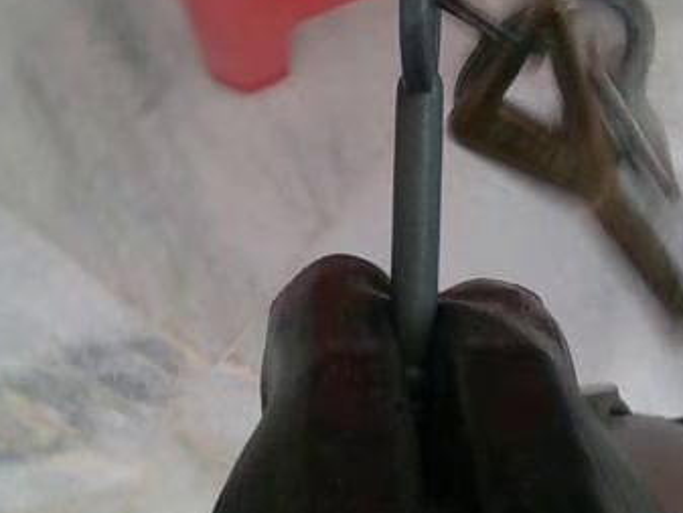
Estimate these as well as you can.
Pixel 86,402 from pixel 294,240, distance in centimeters? Leave out the unit.
Answer:
21.3
What distance is pixel 86,402 from the camera at in centimeters? Leave out the unit.
Answer:
66.0
In this picture, how far from the camera is pixel 116,465 in centimeters? Leave out the unit.
Answer:
65.7
